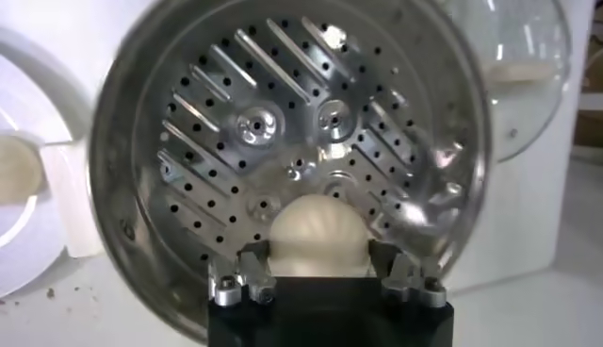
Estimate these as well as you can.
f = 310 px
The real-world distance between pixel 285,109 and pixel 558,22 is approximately 0.506 m.
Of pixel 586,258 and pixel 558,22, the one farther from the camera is pixel 586,258.
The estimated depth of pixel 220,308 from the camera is 0.139 m.
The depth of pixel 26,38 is 0.334 m.
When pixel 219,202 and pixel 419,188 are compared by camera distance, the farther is pixel 419,188.
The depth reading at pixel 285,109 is 0.271 m.
